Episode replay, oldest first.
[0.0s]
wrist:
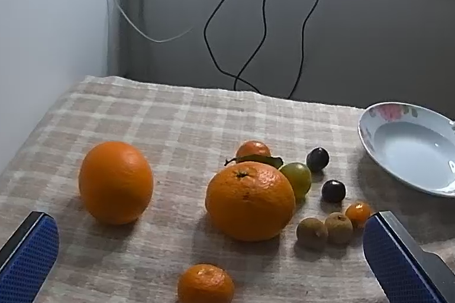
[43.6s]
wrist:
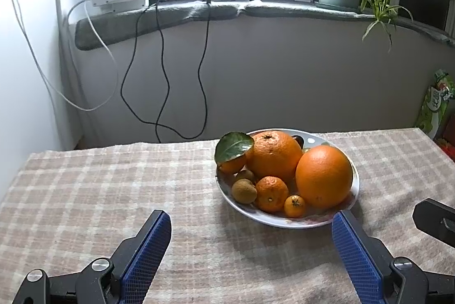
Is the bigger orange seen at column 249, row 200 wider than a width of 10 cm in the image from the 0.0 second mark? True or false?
False
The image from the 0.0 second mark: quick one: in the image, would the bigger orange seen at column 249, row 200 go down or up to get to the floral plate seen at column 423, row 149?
up
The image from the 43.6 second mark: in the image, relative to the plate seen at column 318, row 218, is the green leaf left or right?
left
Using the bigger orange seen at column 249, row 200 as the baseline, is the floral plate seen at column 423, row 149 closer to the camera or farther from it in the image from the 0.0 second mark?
farther
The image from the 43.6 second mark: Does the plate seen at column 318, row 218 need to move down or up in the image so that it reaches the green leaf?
up
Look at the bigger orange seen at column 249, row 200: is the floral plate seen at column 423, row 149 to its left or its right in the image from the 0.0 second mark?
right
